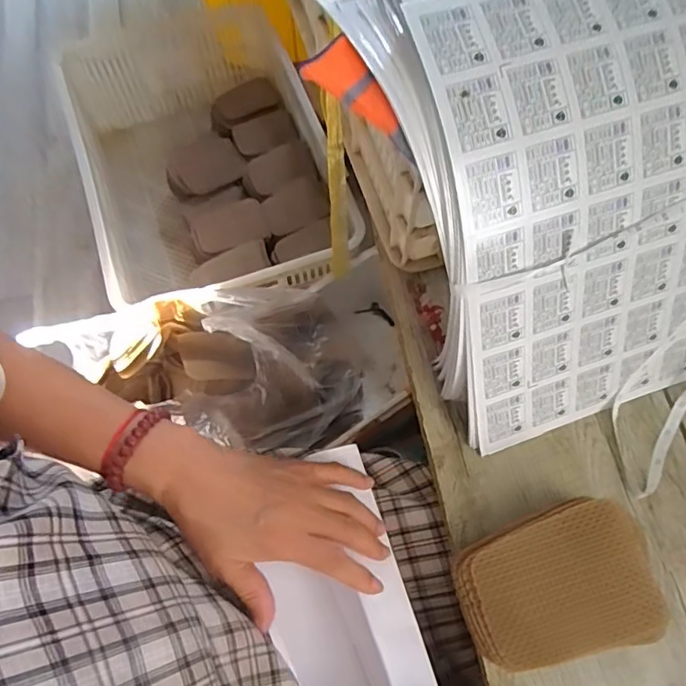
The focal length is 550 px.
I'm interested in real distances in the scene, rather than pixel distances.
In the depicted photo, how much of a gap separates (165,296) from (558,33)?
24.62 inches

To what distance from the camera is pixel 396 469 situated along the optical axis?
1.561 feet

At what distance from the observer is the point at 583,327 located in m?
0.416

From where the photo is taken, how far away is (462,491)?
17.15 inches

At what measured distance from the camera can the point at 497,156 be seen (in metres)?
0.347

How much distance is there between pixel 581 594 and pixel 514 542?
0.187 ft

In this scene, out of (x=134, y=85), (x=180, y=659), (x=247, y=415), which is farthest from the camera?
(x=134, y=85)

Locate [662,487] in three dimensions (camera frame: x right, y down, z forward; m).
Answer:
(0.264, 0.121, 0.433)

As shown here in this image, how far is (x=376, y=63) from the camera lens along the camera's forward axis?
1.183 feet

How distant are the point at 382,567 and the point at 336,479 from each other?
2.82 inches

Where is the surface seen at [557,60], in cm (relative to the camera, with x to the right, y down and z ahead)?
(13.2, -16.9, 35.6)

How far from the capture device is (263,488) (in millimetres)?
360

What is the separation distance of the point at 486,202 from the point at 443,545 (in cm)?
26.3

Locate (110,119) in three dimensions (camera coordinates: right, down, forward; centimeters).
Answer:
(-56.0, -52.9, 144.1)

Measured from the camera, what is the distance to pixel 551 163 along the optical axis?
355 millimetres

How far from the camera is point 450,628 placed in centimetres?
46.1

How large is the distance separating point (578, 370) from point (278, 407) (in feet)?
1.357

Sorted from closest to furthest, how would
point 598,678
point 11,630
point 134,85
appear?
point 11,630 → point 598,678 → point 134,85

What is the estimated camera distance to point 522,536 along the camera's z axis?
381mm

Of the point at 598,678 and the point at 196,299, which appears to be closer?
the point at 598,678

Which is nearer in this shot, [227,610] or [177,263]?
[227,610]

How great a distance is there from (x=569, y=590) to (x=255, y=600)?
218 millimetres

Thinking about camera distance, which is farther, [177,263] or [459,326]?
[177,263]
